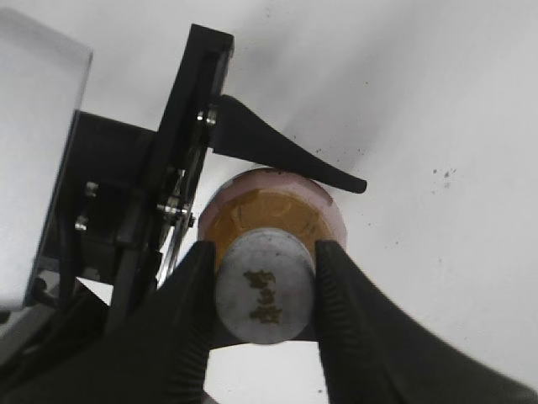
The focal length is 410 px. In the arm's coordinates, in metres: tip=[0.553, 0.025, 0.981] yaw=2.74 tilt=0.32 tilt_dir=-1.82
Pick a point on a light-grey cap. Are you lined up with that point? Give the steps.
Light-grey cap: pixel (263, 287)
Going straight down, the gripper lands at: (267, 273)
Offset right in the image ≈ -0.001 m
Offset up in the image ≈ 0.000 m
Image right, in the arm's axes = (cos(yaw), sin(yaw)) = (cos(2.74), sin(2.74)) = (-0.920, 0.391)
Image up, in the arm's axes = (-sin(yaw), cos(yaw)) = (-0.391, -0.920)
Move = offset right × image right + offset up × image up = -0.001 × (-0.920, 0.391) + 0.000 × (-0.391, -0.920) = (0.001, 0.000) m
Target = tip + move = (0.553, 0.025) + (0.001, 0.000) = (0.554, 0.025) m
Distance to move = √(0.001² + 0.000²) = 0.001 m
Lined up (within 0.02 m)? 0.001 < 0.02, so yes
